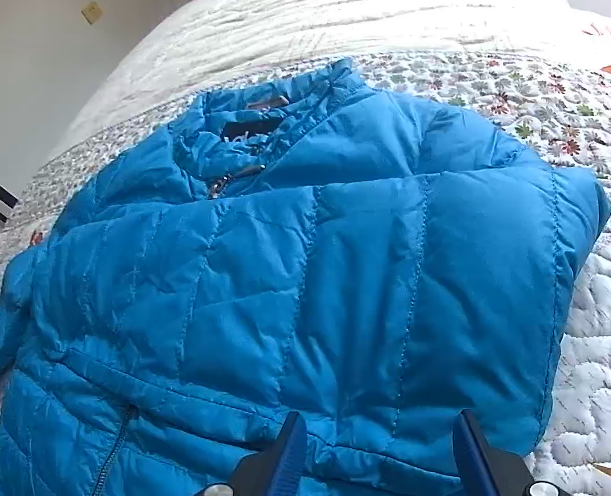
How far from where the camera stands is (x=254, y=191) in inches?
11.14

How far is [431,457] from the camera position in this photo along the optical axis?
131mm

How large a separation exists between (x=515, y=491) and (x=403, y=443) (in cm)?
8.5

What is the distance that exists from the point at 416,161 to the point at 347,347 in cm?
12.4

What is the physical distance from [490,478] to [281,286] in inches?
5.95

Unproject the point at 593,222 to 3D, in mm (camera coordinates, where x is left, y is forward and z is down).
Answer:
(-128, 140, -17)

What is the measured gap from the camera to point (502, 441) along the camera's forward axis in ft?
0.40

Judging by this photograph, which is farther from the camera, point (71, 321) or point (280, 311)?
point (71, 321)

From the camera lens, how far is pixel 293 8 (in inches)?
21.62

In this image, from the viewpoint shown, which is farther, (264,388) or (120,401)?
(120,401)

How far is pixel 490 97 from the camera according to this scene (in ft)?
0.86

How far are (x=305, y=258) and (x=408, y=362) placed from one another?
0.08 metres

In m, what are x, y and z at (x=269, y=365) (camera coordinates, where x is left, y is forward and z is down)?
(0.019, 0.188, 0.058)

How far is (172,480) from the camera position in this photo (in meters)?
0.17

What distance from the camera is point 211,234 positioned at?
249mm

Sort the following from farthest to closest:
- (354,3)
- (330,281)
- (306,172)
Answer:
(354,3), (306,172), (330,281)

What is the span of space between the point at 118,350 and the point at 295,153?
0.18m

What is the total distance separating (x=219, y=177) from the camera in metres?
0.30

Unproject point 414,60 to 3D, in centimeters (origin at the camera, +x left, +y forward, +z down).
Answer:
(-9.2, 32.4, -18.1)

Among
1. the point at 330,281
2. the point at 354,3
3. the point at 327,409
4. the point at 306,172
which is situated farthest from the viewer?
the point at 354,3

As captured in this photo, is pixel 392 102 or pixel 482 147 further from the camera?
pixel 392 102

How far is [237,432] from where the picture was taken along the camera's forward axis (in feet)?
0.57

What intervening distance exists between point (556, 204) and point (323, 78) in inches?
9.34
